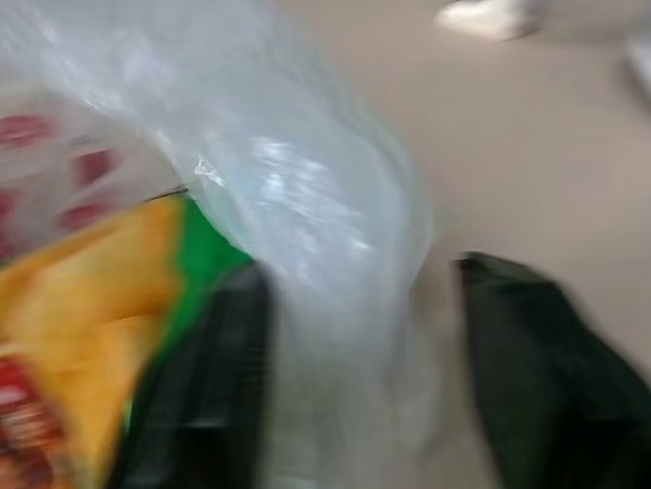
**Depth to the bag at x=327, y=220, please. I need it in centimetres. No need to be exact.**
10 cm

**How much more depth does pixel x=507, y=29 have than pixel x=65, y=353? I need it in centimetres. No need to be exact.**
23 cm

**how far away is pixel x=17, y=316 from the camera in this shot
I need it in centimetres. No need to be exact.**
11 cm

